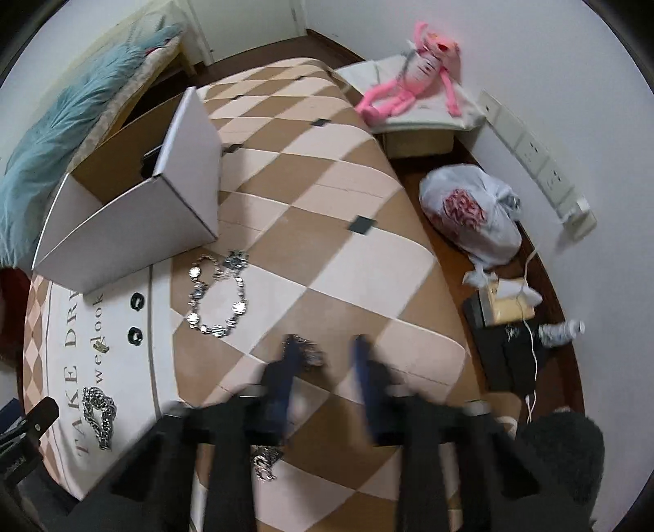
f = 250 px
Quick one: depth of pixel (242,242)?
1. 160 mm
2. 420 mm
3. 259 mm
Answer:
1
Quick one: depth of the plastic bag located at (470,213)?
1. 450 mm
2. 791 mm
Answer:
1
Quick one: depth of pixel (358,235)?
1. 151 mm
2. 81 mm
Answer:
1
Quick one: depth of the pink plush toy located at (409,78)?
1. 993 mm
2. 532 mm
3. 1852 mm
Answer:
2
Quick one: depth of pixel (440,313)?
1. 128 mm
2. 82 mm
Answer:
1
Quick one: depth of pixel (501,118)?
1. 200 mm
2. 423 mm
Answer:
2
